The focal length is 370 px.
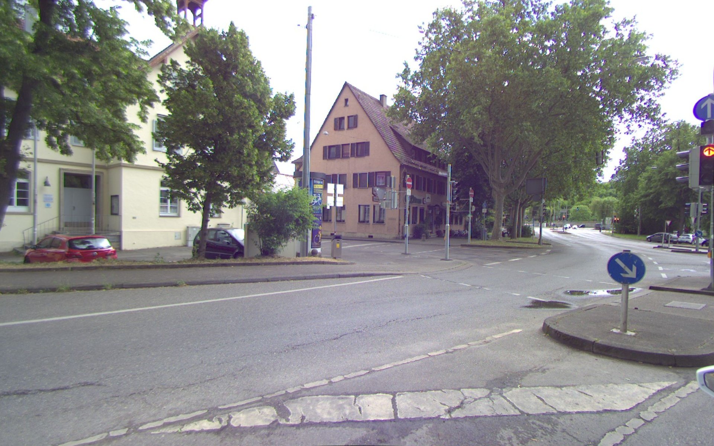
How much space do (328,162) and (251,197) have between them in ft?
82.1

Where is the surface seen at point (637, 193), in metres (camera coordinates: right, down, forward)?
(46.81, -5.15, 61.76)

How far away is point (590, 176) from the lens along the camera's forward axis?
4135cm

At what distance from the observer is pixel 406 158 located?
3370 centimetres

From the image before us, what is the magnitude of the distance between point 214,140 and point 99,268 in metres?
4.77

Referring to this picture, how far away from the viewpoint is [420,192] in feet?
120

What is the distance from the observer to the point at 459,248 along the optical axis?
2271 centimetres

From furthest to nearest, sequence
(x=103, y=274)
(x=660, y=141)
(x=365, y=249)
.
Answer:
1. (x=660, y=141)
2. (x=365, y=249)
3. (x=103, y=274)

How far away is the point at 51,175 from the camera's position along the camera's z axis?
785 inches

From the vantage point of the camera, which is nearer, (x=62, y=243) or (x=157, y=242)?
(x=62, y=243)

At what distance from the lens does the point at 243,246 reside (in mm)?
13621

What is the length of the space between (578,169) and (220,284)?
3637cm

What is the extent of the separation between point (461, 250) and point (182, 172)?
1563 centimetres

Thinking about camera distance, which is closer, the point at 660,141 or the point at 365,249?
the point at 365,249

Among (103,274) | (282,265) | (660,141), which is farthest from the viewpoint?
(660,141)

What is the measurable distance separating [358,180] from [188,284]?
27.5 m

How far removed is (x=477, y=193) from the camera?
36264 mm

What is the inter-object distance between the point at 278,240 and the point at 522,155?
32670 mm

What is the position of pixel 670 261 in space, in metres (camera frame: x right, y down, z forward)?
(13.95, 1.55, 16.45)

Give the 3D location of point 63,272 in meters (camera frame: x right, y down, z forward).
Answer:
(-6.54, 0.99, 8.09)

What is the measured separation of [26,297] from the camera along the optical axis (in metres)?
6.45

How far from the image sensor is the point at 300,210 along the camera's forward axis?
12.6 metres

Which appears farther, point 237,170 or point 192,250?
point 192,250
